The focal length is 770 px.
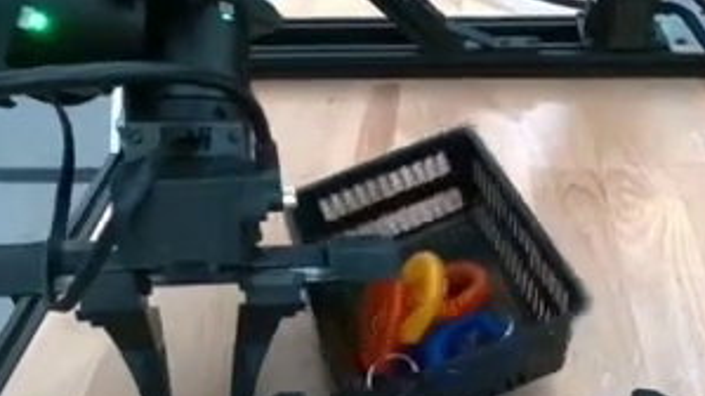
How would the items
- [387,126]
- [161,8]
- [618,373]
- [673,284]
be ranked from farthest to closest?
[387,126], [673,284], [618,373], [161,8]

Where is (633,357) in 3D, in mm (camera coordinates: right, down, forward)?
(143, 81, 373)

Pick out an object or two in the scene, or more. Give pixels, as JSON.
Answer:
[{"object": "black mesh tray", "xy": [536, 251]}]

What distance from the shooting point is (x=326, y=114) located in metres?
0.60

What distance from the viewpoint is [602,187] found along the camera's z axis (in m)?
0.49

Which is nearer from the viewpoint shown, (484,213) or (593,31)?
(484,213)

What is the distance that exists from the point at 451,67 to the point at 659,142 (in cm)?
17.5

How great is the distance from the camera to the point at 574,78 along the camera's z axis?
612 mm

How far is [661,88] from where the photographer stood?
0.59 m

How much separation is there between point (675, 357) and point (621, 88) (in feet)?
0.93

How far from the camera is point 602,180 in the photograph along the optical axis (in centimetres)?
50.1

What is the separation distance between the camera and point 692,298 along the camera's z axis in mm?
404

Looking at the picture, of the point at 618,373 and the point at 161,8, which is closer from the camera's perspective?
the point at 161,8

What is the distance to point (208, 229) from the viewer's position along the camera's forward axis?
0.29m

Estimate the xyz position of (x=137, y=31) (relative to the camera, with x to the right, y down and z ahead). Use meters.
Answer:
(-0.083, -0.063, 0.310)

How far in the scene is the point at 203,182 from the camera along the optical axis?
0.29 meters

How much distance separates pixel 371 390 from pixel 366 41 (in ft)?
1.29

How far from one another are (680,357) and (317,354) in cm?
18.6
